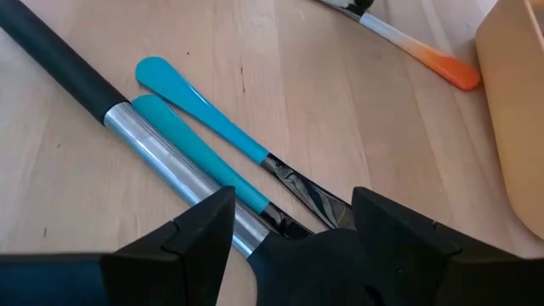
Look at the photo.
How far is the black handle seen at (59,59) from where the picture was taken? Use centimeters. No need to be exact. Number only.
15

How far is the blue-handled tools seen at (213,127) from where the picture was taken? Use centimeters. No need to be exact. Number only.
16

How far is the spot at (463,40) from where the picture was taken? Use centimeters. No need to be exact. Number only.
22

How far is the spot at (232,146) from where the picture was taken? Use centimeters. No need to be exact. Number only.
16

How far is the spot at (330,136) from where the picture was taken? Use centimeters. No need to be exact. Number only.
17

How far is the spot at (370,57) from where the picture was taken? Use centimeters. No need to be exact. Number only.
20

